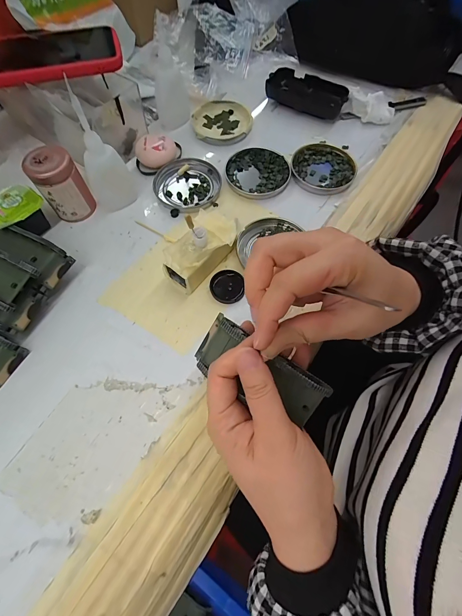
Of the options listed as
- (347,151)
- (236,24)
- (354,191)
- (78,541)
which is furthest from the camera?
(236,24)

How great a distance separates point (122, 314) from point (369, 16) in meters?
0.509

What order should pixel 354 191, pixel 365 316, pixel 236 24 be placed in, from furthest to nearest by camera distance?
pixel 236 24 > pixel 354 191 > pixel 365 316

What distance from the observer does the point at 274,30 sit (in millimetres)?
453

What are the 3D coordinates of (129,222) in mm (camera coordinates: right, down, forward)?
(-117, -98, 332)

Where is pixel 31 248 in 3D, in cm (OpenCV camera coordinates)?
(-19.3, -5.8, 28.0)

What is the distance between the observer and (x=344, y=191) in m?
0.346

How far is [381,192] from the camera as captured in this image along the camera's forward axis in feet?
1.122

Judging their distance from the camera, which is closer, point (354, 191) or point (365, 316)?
point (365, 316)

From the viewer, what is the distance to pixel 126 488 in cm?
22.3

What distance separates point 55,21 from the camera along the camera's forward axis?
372 millimetres

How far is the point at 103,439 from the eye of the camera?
9.48 inches

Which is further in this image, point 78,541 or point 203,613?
point 203,613

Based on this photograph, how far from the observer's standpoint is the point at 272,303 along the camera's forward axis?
167 millimetres

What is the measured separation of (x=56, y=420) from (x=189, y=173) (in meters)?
0.304

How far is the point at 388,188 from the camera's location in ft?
1.129

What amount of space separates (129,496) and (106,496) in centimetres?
1.9

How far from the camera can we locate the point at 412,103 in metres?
0.417

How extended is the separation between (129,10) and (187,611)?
2.781ft

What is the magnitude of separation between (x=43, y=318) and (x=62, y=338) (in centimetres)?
3.0

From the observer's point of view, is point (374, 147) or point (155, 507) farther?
point (374, 147)

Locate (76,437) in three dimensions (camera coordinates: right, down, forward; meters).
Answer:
(-0.129, 0.109, 0.242)

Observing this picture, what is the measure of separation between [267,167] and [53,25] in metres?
0.325
